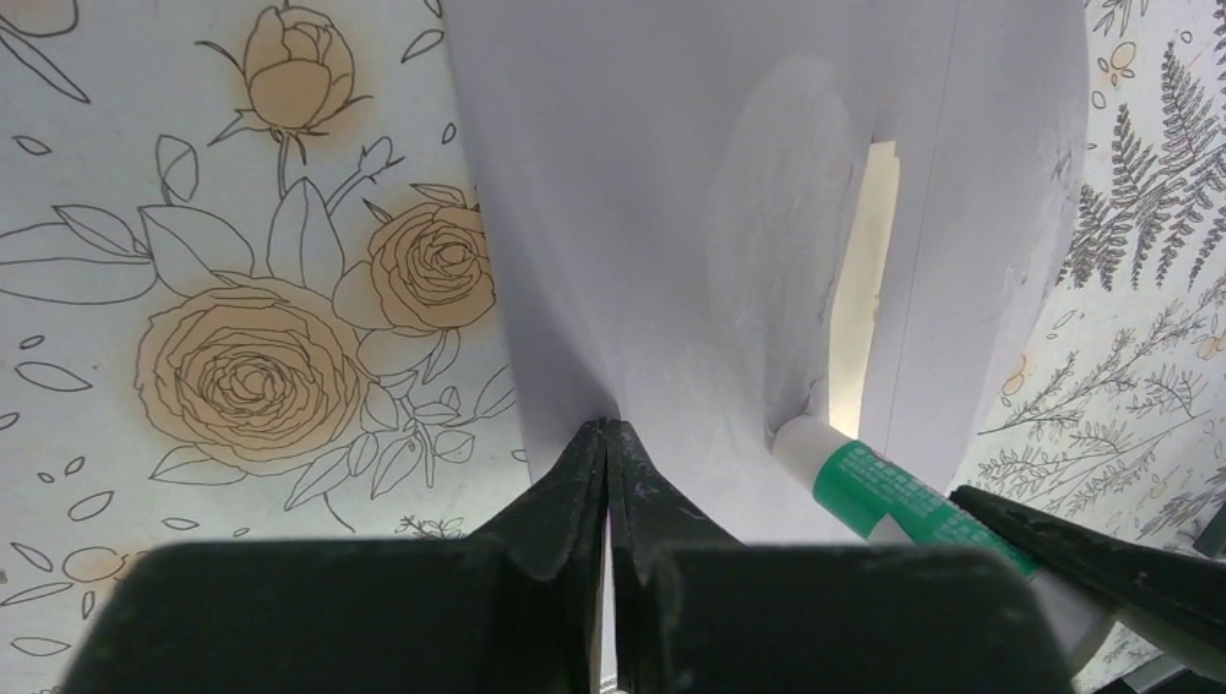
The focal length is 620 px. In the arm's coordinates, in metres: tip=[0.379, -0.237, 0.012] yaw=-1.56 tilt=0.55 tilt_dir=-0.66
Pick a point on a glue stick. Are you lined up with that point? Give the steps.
Glue stick: pixel (895, 512)
Spot straight below the gripper: (602, 425)
Gap right in the picture ≈ 0.055 m
Gap up in the picture ≈ -0.011 m
Picture right, in the arm's axes = (cos(yaw), sin(yaw)) = (cos(-1.56), sin(-1.56)) = (0.011, -1.000)
Picture up, in the arm's axes = (-sin(yaw), cos(yaw)) = (1.000, 0.011)
Move = gap right × picture right + gap up × picture up = 0.055 × (0.011, -1.000) + (-0.011) × (1.000, 0.011) = (-0.010, -0.055) m
Target = tip + move = (0.379, -0.237) + (-0.010, -0.055) = (0.369, -0.292) m
Length of the move = √((-0.010)² + (-0.055)²) = 0.056 m
Lined up (within 0.02 m)? 0.056 ≥ 0.02, so no
